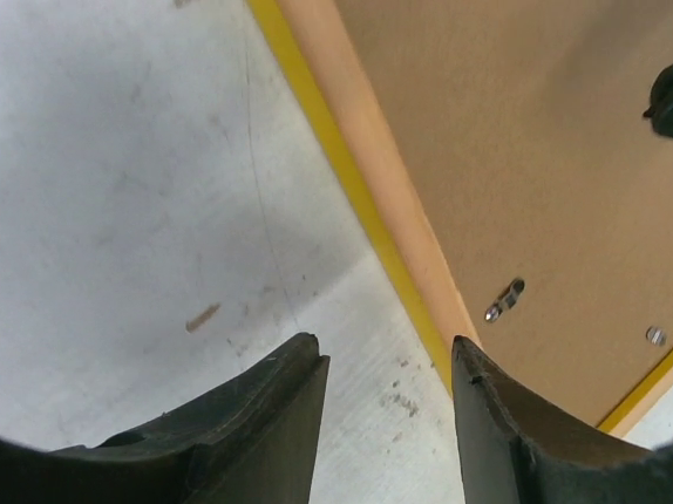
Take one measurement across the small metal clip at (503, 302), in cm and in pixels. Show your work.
True span ≈ 2.4 cm
Edge pixels: (487, 321), (523, 281)
Apparent span = √((523 - 487)² + (321 - 281)²) = 54 px
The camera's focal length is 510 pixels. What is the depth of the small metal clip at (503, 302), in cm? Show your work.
Depth = focal length · true span / apparent span = 510 · 2.4 / 54 = 22.7 cm
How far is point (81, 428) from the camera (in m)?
0.149
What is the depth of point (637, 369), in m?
0.294
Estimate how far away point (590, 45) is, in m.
0.198
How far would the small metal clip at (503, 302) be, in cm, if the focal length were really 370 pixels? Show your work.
Depth = focal length · true span / apparent span = 370 · 2.4 / 54 = 16.4 cm
